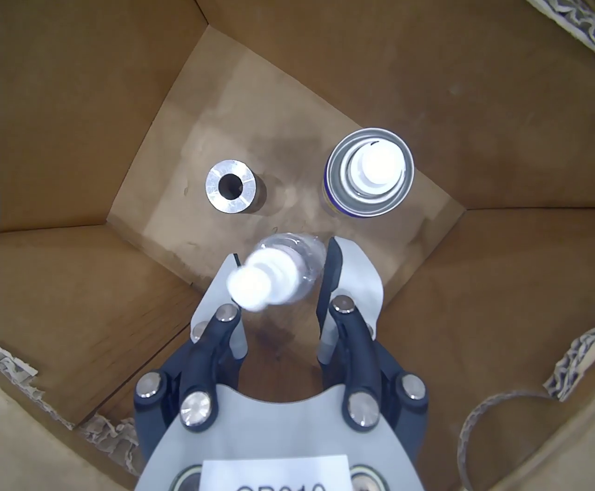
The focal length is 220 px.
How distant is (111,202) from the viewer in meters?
0.228

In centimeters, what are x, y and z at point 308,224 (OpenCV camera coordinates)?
(1.6, -1.8, 21.9)

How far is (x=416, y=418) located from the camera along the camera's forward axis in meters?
0.060

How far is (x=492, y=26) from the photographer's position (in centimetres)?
6.4

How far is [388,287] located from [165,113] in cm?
27.5

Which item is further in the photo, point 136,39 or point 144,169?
point 144,169

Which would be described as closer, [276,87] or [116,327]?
[116,327]

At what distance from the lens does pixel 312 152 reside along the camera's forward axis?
8.17 inches

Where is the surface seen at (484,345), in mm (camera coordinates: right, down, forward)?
(101, 53, 112)

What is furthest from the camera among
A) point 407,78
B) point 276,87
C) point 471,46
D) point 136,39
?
point 276,87

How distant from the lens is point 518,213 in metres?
0.141

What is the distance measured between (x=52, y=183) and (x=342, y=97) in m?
0.233

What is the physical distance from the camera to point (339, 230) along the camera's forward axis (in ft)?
0.712

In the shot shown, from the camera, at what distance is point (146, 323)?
17.0cm

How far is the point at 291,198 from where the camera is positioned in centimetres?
21.7

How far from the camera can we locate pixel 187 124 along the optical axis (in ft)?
0.704

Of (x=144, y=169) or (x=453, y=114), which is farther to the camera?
(x=144, y=169)

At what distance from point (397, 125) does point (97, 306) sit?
0.821 feet

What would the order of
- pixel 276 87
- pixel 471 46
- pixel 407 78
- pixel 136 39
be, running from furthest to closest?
1. pixel 276 87
2. pixel 136 39
3. pixel 407 78
4. pixel 471 46

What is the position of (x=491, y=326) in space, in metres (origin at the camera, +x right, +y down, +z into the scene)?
(0.107, 0.044, 0.114)

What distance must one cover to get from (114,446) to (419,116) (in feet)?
0.795

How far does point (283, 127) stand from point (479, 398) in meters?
0.231

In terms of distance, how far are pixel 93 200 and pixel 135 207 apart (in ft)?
0.118
